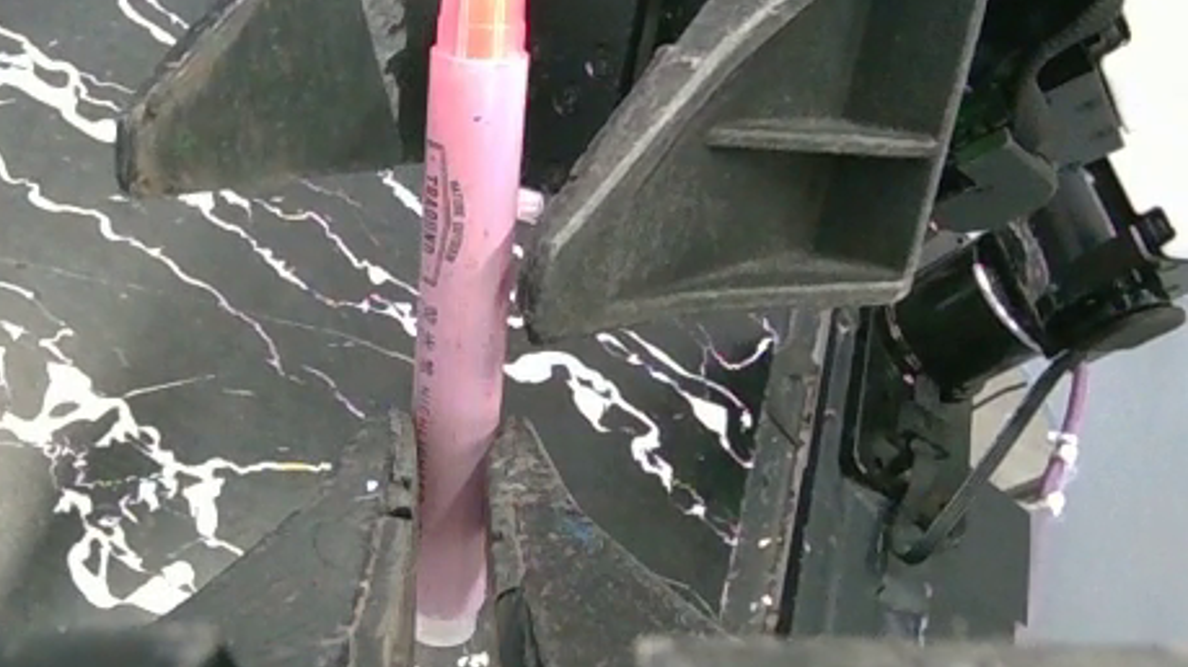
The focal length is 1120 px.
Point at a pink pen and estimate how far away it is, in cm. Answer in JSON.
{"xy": [477, 58], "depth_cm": 12.1}
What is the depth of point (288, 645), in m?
0.07
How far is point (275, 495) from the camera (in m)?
0.35
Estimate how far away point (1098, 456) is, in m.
0.60
